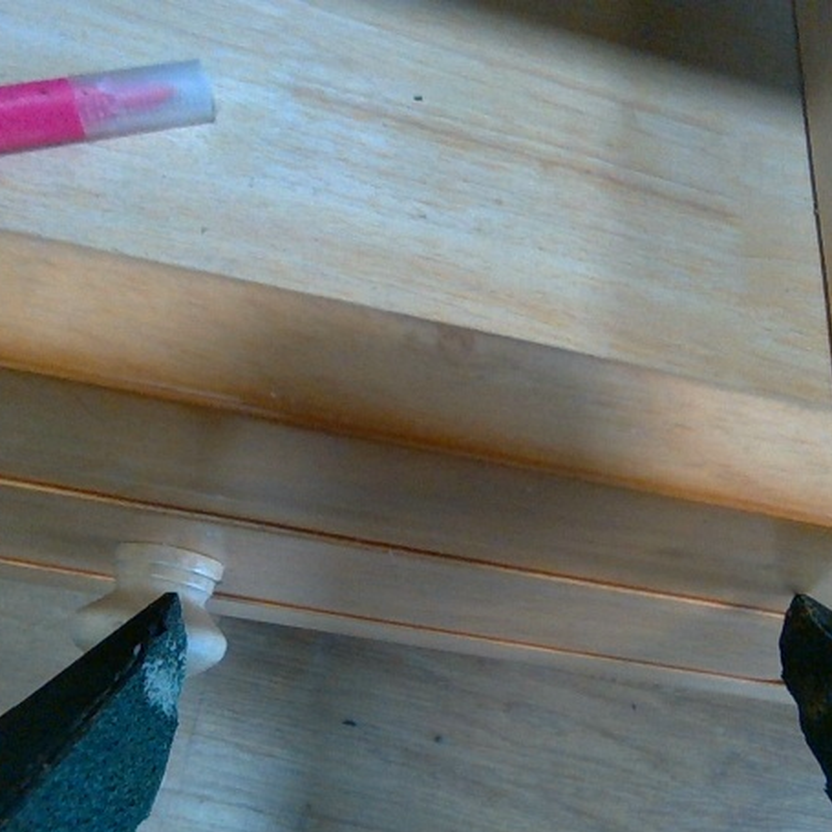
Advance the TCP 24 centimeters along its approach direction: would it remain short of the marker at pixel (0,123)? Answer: no
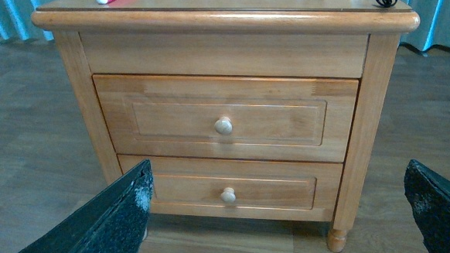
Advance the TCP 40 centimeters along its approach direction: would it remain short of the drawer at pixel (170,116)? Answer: no
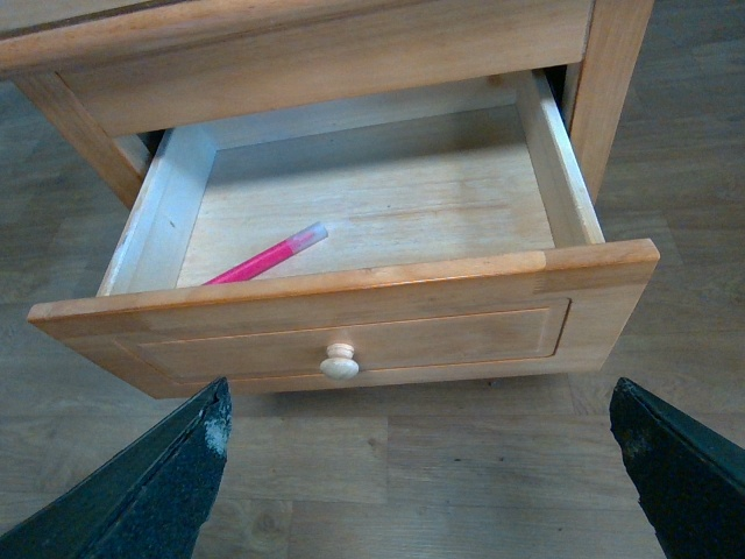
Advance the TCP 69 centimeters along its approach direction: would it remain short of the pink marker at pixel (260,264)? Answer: no
